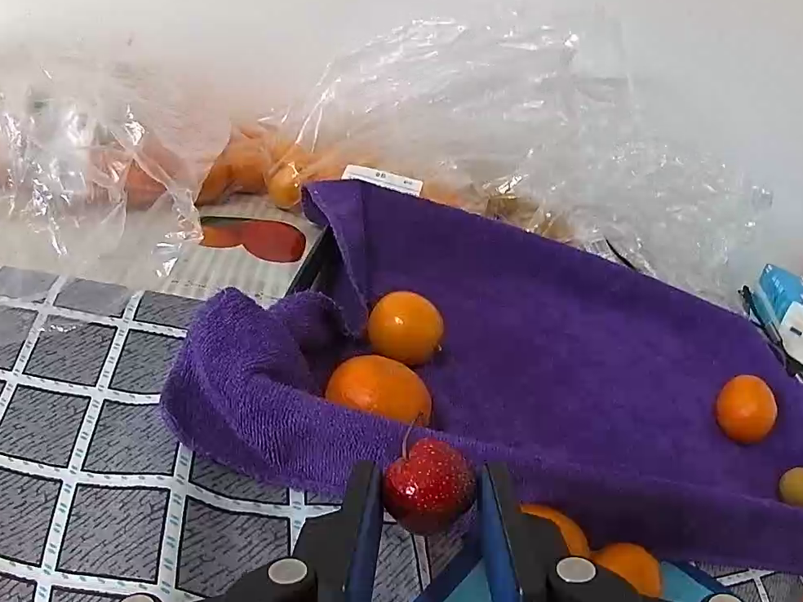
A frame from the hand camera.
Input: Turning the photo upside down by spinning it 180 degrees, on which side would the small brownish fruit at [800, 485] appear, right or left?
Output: left
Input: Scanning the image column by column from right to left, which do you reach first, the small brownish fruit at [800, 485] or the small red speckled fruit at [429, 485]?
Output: the small brownish fruit
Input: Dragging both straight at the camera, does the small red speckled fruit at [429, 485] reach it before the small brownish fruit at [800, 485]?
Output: yes
